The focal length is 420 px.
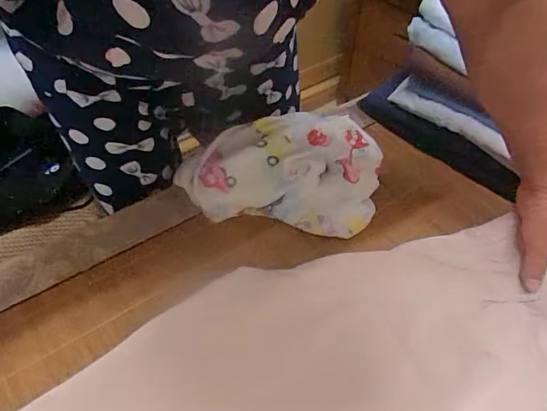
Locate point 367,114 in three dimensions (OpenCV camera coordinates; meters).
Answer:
(0.161, -0.156, 0.718)

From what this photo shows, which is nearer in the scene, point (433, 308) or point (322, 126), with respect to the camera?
point (433, 308)

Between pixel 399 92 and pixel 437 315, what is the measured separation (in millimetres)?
368

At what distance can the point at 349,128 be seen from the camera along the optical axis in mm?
593

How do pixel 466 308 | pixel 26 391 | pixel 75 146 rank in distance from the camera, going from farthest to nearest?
pixel 75 146, pixel 466 308, pixel 26 391

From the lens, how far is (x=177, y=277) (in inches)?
20.54

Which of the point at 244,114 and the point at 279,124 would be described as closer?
the point at 279,124

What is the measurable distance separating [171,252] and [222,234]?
2.77 inches

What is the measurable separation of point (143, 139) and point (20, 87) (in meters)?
0.709

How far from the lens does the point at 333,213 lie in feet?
1.807

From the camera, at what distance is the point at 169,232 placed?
56.0 centimetres

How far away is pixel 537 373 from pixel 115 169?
560 millimetres

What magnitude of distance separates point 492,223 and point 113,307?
1.558 ft

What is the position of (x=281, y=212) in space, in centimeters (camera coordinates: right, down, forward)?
(1.0, 0.9, 55.6)

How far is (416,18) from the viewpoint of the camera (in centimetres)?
61.5

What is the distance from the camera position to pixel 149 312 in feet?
1.627

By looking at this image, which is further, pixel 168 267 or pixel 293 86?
pixel 293 86

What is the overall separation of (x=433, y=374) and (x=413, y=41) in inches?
18.02

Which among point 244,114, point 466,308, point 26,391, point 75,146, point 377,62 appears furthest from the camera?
point 377,62

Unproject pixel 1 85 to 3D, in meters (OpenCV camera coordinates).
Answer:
(-0.683, -0.301, 1.046)

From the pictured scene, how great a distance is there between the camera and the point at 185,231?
0.558 m

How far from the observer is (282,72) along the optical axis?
627 mm

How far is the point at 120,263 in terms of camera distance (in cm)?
53.1
